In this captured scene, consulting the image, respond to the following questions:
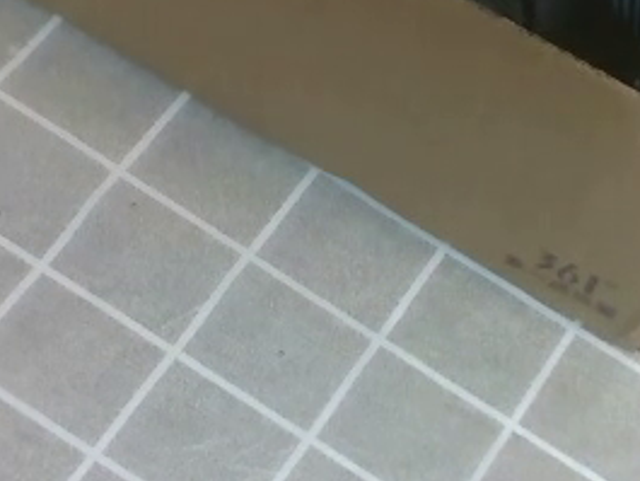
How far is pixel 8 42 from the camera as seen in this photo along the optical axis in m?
0.48

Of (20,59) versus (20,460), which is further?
(20,59)

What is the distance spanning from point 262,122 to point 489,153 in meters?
0.09

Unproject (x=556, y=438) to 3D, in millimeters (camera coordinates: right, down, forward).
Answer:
(72, 60, 435)

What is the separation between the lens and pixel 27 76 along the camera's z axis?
47.5 centimetres

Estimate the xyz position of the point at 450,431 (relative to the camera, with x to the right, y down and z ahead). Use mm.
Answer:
(39, 57, 433)

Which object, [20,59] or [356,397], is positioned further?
[20,59]

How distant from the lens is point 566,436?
0.43 m

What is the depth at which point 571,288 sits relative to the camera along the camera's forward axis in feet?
1.43

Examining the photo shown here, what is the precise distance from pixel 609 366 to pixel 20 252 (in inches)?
7.23

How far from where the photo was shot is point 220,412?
16.94 inches

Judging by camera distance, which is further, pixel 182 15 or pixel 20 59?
pixel 20 59

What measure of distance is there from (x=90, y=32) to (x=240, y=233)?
0.08 metres

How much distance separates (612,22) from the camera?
0.45 meters

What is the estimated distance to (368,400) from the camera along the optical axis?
0.43 metres

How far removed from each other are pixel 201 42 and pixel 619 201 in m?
0.14

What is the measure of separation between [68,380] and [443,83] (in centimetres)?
14.2

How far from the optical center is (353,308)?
0.45 m

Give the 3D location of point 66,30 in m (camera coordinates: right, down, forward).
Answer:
(-0.081, -0.067, 0.484)

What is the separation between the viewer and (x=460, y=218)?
440 mm

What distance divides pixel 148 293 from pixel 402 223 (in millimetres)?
83
